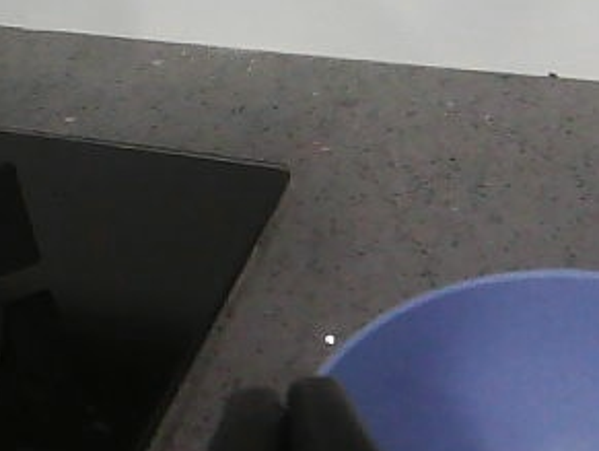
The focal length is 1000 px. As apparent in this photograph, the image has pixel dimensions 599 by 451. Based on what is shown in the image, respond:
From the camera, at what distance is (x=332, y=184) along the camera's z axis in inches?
17.59

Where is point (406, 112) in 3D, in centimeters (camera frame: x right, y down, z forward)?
(5.2, -5.5, 48.7)

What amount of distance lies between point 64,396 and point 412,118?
216 mm

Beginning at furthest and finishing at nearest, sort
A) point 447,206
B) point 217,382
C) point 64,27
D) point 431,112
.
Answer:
point 64,27
point 431,112
point 447,206
point 217,382

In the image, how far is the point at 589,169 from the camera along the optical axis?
1.449 feet

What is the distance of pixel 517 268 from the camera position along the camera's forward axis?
397 millimetres

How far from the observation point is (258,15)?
1.750 ft

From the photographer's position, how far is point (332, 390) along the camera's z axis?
11.2 centimetres

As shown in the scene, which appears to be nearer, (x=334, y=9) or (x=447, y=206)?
(x=447, y=206)

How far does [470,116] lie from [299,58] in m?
0.106

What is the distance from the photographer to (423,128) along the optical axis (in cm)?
47.5

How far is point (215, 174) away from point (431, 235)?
10.3 centimetres

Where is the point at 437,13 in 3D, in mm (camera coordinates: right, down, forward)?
(69, -107, 505)

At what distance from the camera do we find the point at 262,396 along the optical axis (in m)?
0.109

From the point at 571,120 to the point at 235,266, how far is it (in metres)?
0.180

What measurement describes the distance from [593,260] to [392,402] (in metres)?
0.142

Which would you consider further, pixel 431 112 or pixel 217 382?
pixel 431 112

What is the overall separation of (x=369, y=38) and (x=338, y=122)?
0.065 meters

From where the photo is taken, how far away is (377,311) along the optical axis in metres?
0.384

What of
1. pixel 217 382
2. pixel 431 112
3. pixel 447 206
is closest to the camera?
pixel 217 382

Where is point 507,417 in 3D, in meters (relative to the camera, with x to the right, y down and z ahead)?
(0.062, 0.057, 0.302)

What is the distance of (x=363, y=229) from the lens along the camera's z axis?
42.2cm
